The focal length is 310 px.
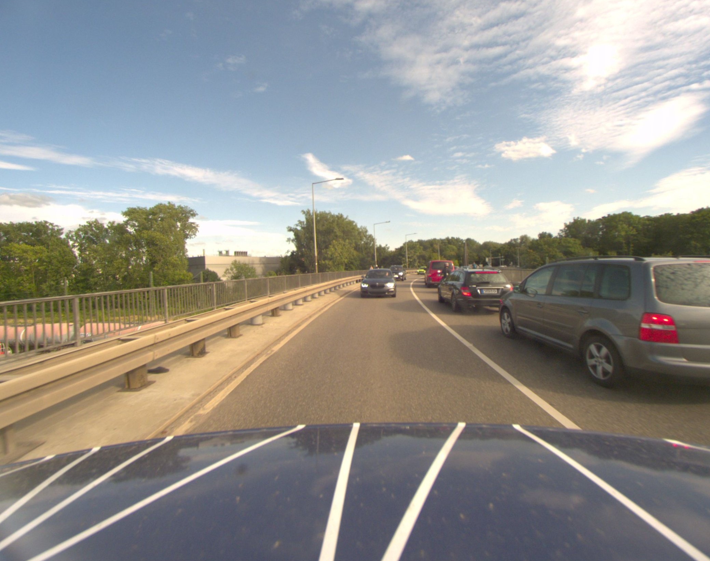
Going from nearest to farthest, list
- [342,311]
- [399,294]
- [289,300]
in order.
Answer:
1. [289,300]
2. [342,311]
3. [399,294]

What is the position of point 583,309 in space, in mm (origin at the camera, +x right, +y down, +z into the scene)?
(3074, 383, 4191)

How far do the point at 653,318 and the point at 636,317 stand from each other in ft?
0.65

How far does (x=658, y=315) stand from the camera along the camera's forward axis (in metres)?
3.21

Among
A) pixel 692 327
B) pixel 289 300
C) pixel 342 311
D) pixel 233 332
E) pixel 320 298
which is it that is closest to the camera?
pixel 692 327

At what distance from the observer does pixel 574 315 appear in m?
4.31

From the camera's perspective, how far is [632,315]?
3.40 meters

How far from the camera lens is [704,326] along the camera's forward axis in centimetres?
305

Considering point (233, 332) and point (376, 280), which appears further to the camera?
point (376, 280)

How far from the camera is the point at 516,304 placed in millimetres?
5885

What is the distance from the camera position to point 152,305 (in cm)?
790

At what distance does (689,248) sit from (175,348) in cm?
11297

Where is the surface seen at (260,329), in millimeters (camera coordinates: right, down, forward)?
(-2315, 1185, 7638)

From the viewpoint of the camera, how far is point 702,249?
75.1 metres

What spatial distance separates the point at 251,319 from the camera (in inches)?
261

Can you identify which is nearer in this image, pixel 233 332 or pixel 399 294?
pixel 233 332

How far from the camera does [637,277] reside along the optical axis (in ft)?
11.8

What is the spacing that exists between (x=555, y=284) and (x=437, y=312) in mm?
6288

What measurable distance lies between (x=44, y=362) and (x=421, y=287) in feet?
68.4

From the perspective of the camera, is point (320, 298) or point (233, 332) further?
point (320, 298)

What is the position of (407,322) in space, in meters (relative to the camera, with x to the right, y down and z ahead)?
(1.54, 1.22, 9.20)

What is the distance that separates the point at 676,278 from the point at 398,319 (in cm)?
678

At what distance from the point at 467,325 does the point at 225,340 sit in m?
6.24
